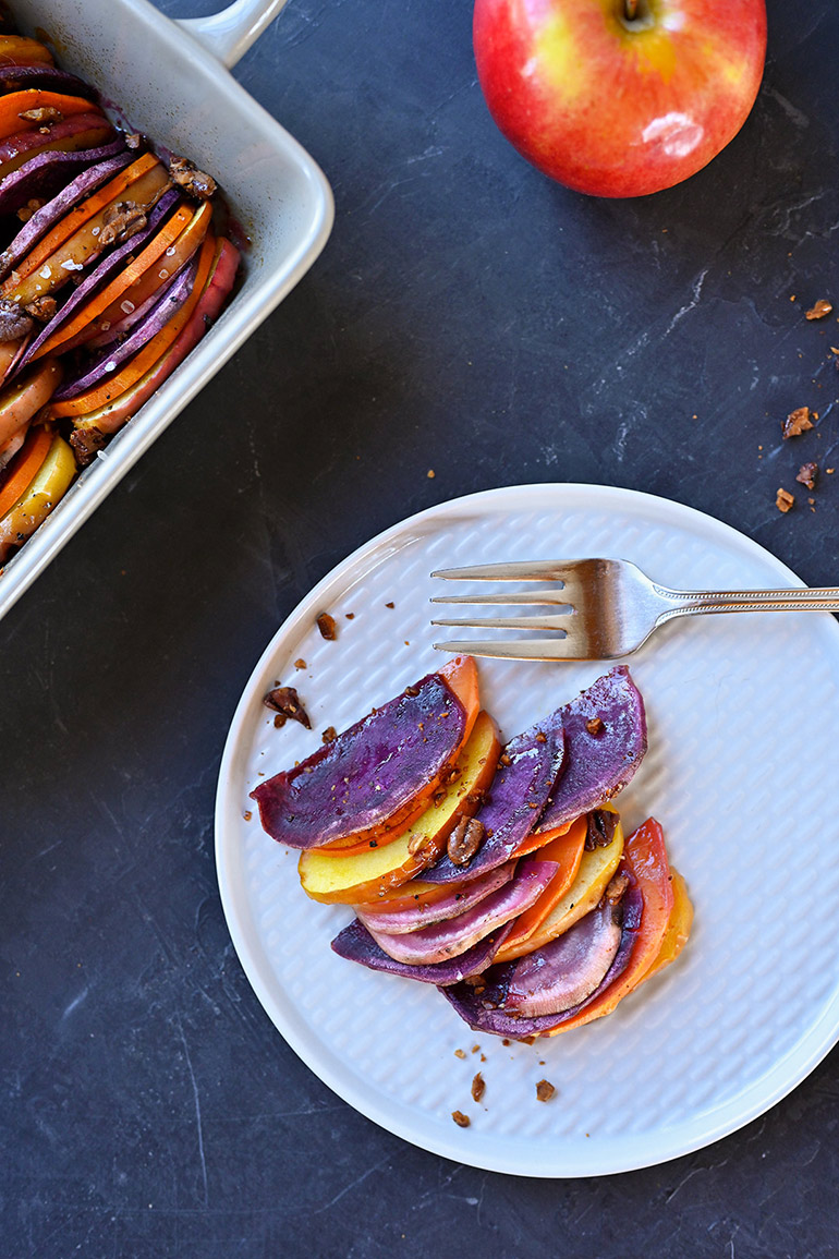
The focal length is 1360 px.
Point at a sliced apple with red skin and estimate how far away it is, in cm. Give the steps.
Position in the image: (412, 838)
Endpoints: (326, 902), (499, 753)
Size in the image = √((499 - 326)² + (902 - 753)²) = 228 px
Physical size ≈ 6.4 cm
Distance = focal length · physical size / size in the image = 1360 · 6.4 / 228 = 38.2 cm
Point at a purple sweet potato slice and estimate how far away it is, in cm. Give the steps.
Position in the image: (367, 769)
Endpoints: (269, 834), (475, 698)
Size in the image = √((475 - 269)² + (834 - 698)²) = 247 px
Physical size ≈ 7.0 cm
Distance = focal length · physical size / size in the image = 1360 · 7.0 / 247 = 38.5 cm
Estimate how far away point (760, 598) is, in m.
0.376
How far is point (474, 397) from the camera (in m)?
0.405
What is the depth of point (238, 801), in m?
0.399
